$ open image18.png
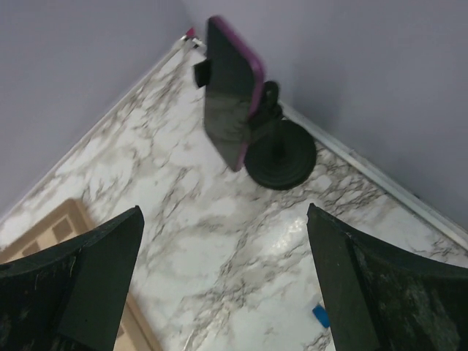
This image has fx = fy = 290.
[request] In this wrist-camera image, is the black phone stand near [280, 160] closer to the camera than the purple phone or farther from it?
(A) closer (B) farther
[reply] (B)
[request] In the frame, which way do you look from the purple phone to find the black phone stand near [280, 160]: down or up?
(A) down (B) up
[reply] (A)
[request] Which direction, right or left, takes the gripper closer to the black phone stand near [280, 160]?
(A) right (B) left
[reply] (A)
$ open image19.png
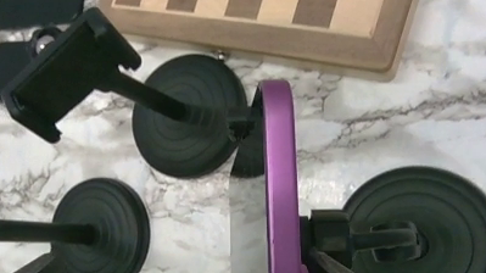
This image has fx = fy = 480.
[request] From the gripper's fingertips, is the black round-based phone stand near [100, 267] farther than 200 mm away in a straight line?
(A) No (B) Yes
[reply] (B)
